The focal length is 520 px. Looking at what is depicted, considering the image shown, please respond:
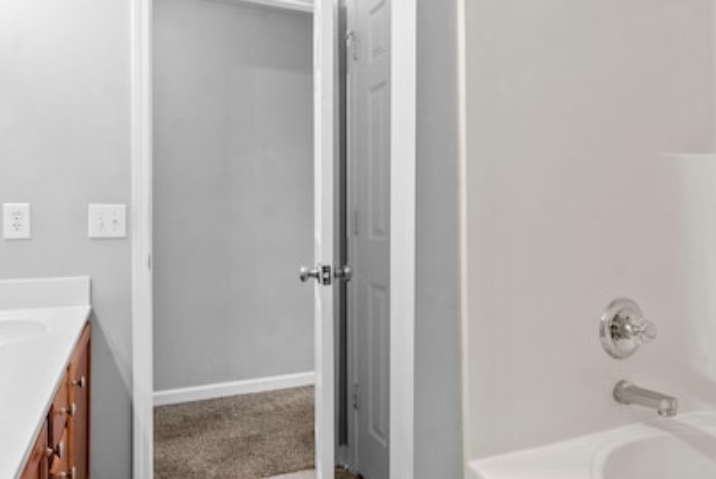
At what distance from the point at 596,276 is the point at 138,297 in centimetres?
162

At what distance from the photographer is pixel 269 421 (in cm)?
285

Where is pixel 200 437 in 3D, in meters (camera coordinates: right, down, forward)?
(-0.80, 1.00, 2.65)

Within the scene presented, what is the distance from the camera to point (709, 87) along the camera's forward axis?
57.9 inches

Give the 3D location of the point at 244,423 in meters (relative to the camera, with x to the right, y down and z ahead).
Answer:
(-0.61, 1.00, 2.83)

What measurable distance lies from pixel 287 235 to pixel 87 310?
164 cm

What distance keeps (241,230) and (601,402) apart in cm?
244

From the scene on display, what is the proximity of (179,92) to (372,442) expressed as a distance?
7.37 ft

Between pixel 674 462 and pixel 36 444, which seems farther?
pixel 674 462

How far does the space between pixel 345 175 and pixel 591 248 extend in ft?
4.08

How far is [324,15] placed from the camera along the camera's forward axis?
62.4 inches

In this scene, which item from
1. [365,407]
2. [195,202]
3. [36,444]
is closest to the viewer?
[36,444]

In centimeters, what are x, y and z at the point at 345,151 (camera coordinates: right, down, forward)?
(-6, -40, 231)

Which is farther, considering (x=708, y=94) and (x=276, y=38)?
(x=276, y=38)

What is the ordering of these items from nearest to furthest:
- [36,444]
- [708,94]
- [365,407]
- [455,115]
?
[36,444], [455,115], [708,94], [365,407]

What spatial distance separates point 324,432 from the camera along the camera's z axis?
1.59 meters

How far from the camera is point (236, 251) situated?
328 cm

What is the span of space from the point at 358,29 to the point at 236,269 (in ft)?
5.63

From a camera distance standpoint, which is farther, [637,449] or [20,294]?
[20,294]

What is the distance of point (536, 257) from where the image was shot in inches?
48.7

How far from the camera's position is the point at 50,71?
1.90 meters

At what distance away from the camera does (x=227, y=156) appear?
3224 mm

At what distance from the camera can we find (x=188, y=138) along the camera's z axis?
10.2 ft
